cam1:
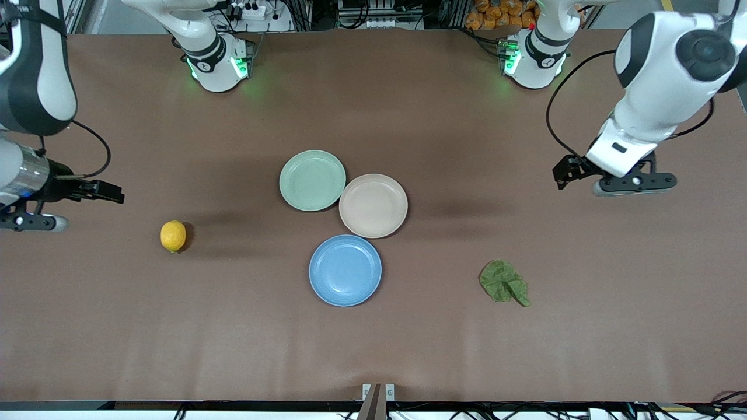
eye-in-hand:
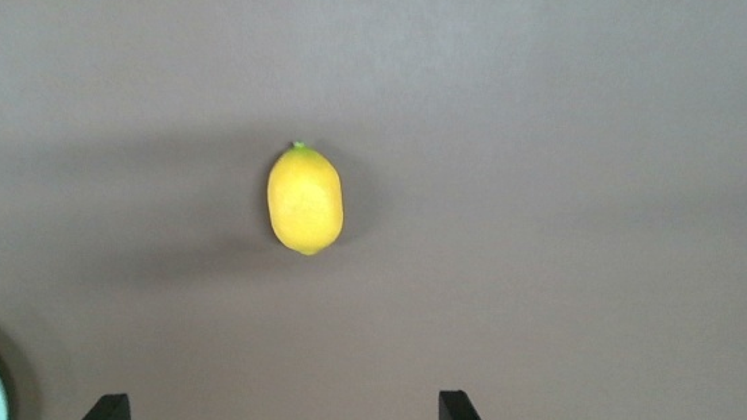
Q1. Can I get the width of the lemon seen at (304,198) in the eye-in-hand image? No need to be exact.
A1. 60 millimeters

